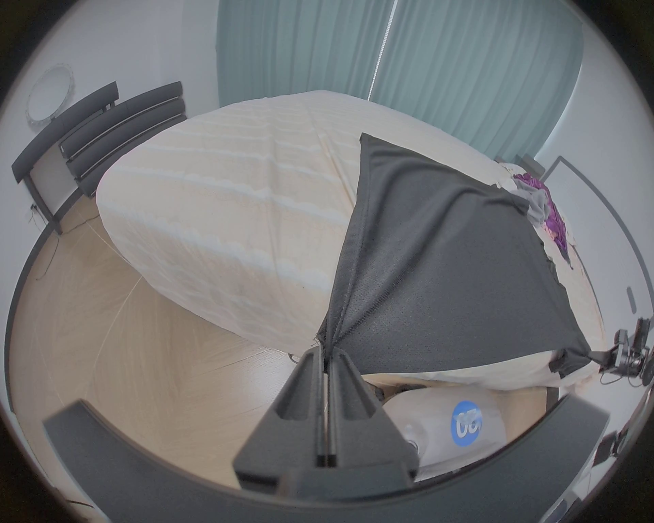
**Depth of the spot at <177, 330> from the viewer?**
43.4 cm

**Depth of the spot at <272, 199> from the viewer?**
18.8 cm

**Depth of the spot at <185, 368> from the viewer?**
38.1 cm

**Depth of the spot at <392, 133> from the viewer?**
44.3 cm

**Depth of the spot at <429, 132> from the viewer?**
64.7 cm

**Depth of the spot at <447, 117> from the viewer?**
104.0 cm

